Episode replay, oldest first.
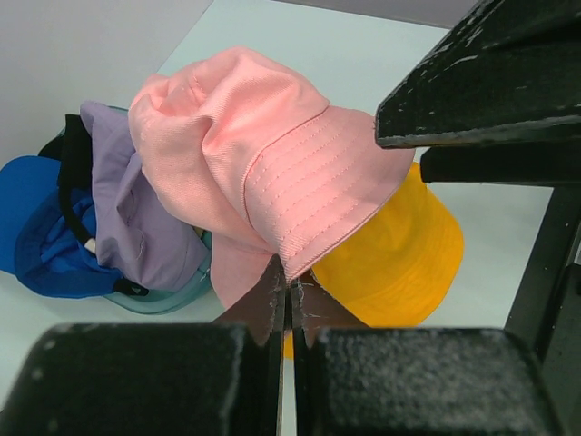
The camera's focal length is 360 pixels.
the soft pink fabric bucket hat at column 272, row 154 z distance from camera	140 mm.
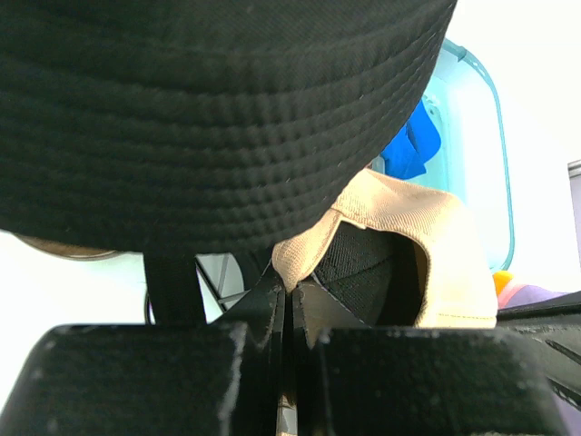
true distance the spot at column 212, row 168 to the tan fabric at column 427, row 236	90 mm.
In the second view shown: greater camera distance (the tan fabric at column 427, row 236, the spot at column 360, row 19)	The tan fabric at column 427, row 236.
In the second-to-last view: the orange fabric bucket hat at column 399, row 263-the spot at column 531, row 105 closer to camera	The spot at column 531, row 105.
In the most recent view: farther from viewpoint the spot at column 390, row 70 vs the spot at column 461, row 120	The spot at column 461, row 120.
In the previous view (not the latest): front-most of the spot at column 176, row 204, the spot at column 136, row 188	The spot at column 176, row 204.
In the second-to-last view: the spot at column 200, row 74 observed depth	173 mm.
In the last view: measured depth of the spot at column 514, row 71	594 mm.
